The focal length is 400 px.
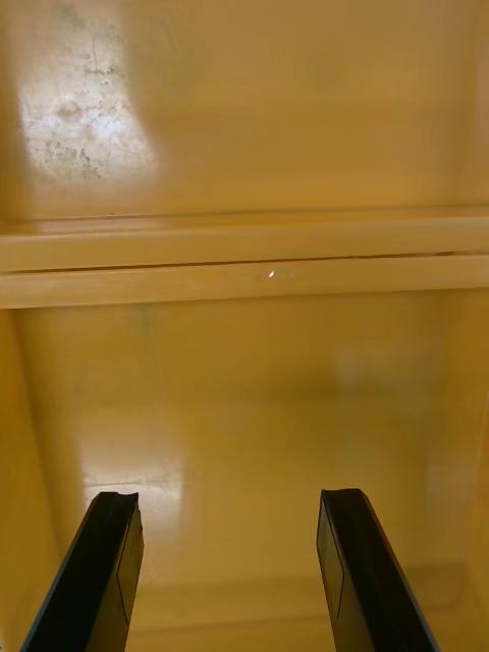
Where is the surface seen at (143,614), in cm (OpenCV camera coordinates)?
(-6.9, 22.6, 29.9)

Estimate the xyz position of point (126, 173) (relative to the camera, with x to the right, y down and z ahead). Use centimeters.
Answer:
(-5.9, -7.9, 22.0)

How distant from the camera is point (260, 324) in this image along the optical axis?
24.5 centimetres

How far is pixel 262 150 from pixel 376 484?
9.23 inches

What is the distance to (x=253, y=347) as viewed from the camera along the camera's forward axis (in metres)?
0.249

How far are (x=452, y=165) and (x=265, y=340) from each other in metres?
0.149

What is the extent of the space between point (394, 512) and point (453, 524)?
0.156 feet

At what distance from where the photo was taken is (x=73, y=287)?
173 mm

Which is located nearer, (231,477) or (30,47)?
(30,47)

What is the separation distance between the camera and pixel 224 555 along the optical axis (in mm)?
289

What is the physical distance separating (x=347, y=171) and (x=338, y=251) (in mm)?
77

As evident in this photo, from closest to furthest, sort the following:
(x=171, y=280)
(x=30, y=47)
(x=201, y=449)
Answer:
(x=171, y=280) < (x=30, y=47) < (x=201, y=449)

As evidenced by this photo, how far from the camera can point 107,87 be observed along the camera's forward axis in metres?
0.208

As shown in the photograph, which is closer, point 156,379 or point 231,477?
point 156,379

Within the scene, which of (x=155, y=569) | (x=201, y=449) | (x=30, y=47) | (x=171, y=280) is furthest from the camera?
(x=155, y=569)

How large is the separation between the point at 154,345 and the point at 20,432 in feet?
0.321

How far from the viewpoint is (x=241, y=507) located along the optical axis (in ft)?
0.916

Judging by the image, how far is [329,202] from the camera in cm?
22.9

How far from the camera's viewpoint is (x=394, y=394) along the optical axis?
263 mm

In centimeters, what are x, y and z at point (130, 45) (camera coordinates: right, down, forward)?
(-5.3, -13.9, 20.4)

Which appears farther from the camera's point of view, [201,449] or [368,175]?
[201,449]

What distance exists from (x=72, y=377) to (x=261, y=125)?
185 millimetres

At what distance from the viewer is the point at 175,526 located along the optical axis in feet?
0.921
